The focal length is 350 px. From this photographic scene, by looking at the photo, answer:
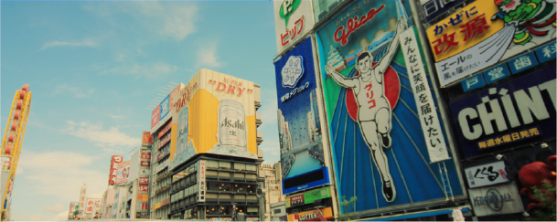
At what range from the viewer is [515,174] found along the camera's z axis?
83.0ft

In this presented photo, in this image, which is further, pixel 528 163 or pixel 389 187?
pixel 389 187

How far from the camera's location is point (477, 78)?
92.5ft

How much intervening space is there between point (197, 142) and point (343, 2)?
44.1 metres

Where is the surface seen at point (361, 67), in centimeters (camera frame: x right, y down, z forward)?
(963, -508, 4009)

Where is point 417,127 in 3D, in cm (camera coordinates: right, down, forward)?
(1339, 159, 3338)

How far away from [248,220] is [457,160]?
36.7 metres

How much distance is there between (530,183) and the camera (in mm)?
23938

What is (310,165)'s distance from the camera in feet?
146

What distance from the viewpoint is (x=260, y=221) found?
6925cm

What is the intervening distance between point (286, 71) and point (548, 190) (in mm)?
35497

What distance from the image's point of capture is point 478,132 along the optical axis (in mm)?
27672

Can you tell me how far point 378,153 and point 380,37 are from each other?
506 inches

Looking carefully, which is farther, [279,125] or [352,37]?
[279,125]

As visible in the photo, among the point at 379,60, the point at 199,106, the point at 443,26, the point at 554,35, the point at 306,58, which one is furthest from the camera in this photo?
the point at 199,106

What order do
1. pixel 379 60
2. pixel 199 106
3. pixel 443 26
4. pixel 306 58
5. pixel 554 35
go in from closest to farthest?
pixel 554 35 → pixel 443 26 → pixel 379 60 → pixel 306 58 → pixel 199 106

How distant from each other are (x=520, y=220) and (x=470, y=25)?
15.9 meters

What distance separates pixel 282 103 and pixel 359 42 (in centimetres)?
1555

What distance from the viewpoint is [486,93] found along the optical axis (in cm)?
2764

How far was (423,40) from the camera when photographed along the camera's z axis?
110 ft

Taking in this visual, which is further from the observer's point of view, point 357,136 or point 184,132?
point 184,132

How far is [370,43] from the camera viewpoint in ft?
130

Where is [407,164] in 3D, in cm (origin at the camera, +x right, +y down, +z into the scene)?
(1260, 527, 3384)
